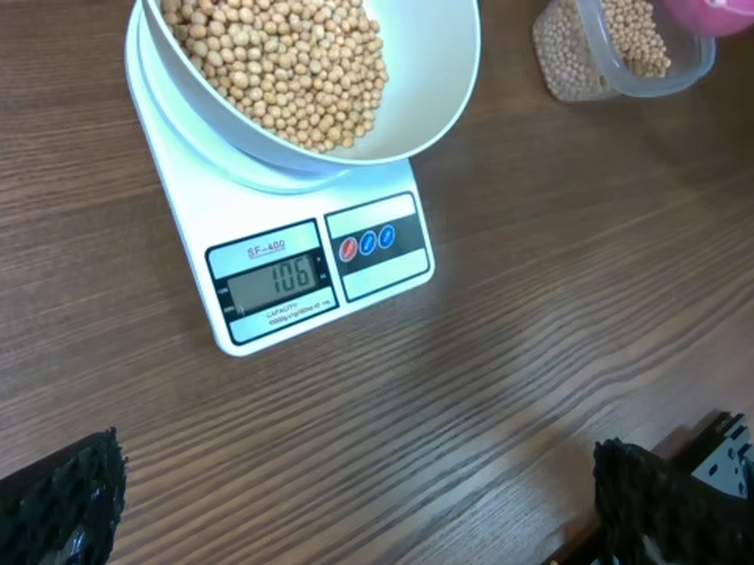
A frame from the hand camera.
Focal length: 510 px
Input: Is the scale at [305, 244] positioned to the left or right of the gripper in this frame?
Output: left
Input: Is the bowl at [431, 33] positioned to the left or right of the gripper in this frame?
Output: right
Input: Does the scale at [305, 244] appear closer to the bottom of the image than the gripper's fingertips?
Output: no
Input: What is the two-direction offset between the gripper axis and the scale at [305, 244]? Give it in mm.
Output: 38 mm left / 37 mm down
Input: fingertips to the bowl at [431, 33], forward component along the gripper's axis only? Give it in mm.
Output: roughly 247 mm
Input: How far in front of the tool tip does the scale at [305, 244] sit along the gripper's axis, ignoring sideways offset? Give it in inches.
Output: roughly 8.0 in
